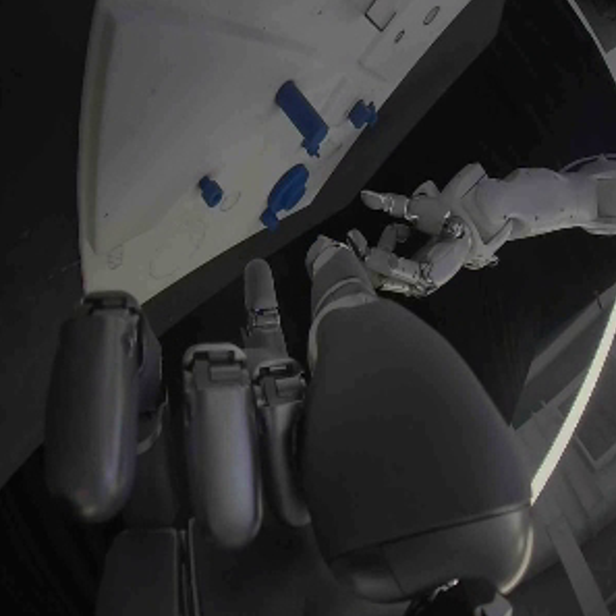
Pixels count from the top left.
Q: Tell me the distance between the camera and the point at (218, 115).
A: 137 mm
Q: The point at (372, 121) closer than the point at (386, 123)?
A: yes
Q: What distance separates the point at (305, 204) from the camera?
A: 457 mm
